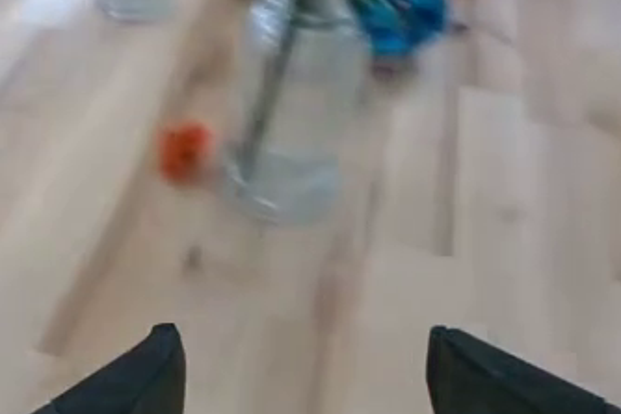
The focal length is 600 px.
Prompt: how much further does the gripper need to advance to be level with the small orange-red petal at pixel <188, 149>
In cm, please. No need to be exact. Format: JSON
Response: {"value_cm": 23}

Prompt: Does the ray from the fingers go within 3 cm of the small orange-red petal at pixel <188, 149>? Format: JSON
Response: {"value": false}

